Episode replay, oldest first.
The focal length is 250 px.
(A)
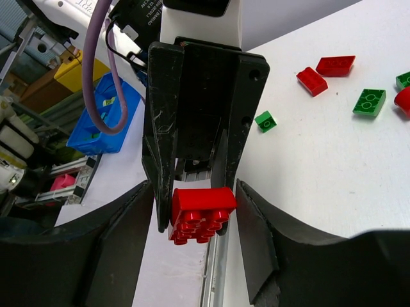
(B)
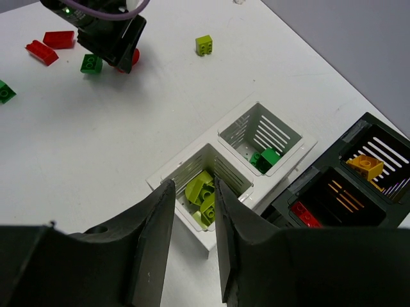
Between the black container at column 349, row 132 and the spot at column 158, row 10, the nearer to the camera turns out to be the black container at column 349, row 132.
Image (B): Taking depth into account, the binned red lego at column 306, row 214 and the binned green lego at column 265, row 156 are 4.0 inches apart.
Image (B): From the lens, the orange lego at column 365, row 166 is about 13.5 inches away.
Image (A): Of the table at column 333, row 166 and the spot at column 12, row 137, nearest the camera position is the table at column 333, row 166.
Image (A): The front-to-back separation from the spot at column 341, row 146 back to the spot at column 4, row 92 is 139.1 inches.
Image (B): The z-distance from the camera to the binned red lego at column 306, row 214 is 14.1 inches.
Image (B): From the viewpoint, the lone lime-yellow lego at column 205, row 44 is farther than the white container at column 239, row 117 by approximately 8.1 inches.
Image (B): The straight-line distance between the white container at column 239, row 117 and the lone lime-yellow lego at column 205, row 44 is 11.1 inches.
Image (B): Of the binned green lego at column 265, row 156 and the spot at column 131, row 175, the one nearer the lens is the binned green lego at column 265, row 156.
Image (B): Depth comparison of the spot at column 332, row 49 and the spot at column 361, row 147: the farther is the spot at column 332, row 49.
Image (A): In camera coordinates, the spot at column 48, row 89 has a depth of 154.0 inches.
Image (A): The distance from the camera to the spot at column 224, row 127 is 7.2 inches.
